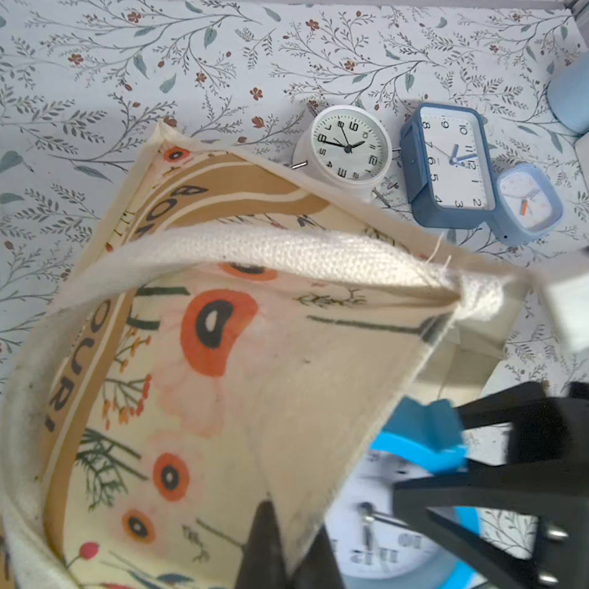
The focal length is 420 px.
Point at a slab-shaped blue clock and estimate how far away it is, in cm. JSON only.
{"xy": [443, 138], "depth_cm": 52.2}
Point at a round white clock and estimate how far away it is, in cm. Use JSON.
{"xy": [344, 146], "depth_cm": 46.6}
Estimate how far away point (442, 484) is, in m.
0.18
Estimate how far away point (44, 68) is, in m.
0.46
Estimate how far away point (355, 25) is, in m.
0.57
